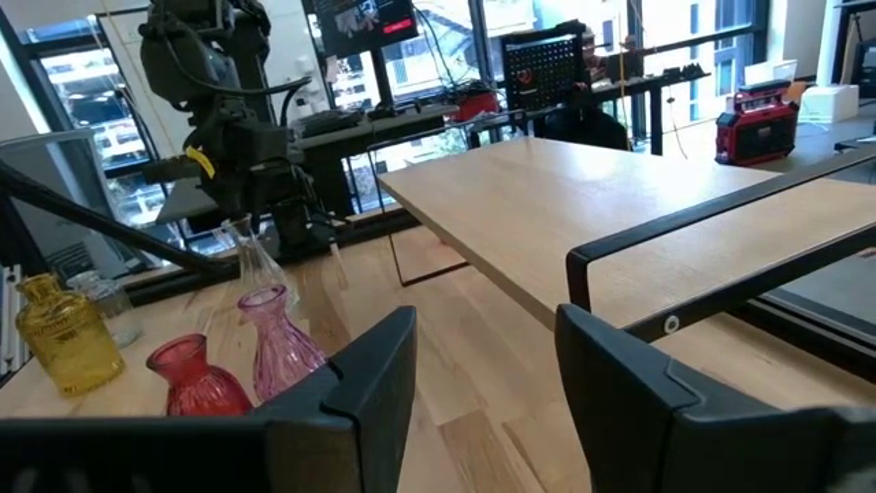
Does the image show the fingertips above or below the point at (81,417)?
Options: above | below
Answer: above
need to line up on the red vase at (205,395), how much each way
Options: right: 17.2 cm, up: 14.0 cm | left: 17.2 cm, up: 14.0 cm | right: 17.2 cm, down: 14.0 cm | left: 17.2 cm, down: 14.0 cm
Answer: left: 17.2 cm, down: 14.0 cm
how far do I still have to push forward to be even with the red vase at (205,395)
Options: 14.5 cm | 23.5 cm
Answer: 14.5 cm
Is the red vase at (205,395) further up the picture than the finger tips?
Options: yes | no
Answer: no
